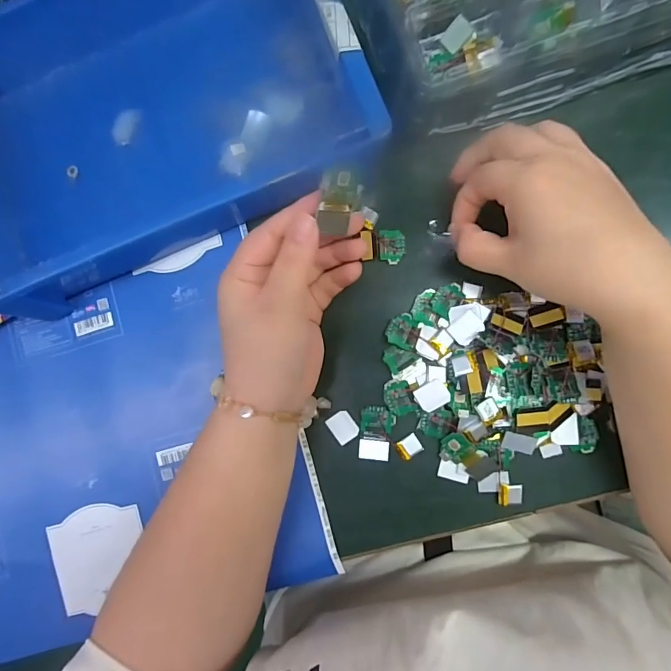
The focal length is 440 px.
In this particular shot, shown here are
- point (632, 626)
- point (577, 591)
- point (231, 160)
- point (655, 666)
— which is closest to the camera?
point (655, 666)

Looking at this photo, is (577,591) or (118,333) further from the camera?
(118,333)

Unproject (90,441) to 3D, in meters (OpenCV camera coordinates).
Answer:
(-0.192, 0.083, 0.342)

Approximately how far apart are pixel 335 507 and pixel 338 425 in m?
0.061

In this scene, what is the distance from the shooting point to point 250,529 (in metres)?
0.269

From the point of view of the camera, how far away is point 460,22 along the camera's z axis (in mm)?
284

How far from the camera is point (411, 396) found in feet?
1.017

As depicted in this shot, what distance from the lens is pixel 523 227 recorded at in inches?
9.36

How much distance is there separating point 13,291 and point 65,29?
0.714ft

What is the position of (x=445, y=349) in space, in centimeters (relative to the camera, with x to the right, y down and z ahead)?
(7.9, 1.0, 31.2)

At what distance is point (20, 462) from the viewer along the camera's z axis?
13.70 inches

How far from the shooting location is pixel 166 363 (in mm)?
340

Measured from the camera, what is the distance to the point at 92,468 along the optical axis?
1.112ft

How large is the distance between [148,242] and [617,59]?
349 mm

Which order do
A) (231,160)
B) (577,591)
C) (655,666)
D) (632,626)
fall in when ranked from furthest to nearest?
(231,160) → (577,591) → (632,626) → (655,666)

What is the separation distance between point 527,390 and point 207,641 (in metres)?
0.255

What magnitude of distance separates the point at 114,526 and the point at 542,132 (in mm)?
406

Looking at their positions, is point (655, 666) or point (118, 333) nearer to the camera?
point (655, 666)

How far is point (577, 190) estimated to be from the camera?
22.6 centimetres

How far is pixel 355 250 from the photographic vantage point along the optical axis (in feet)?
0.887

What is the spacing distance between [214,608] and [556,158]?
0.320 m

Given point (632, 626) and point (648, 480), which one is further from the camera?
point (648, 480)

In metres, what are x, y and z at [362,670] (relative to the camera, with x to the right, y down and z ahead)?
(0.014, 0.170, 0.222)
